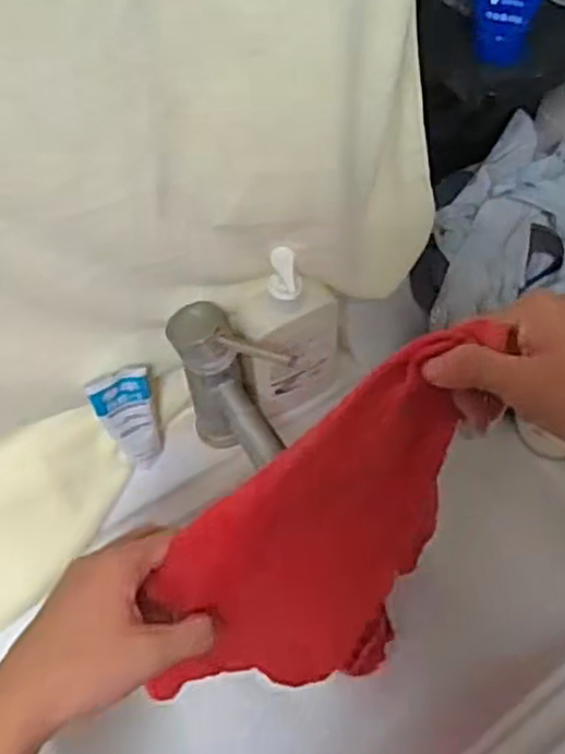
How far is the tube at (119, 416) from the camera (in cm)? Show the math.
Edges: (114, 372), (149, 466)
Real size ≈ 8.6 cm
Size in the image = sqrt((149 - 114)^2 + (466 - 372)^2) = 100 px
Focal length ≈ 800 px
Distance = focal length * real size / size in the image = 800 * 8.6 / 100 = 68.8 cm
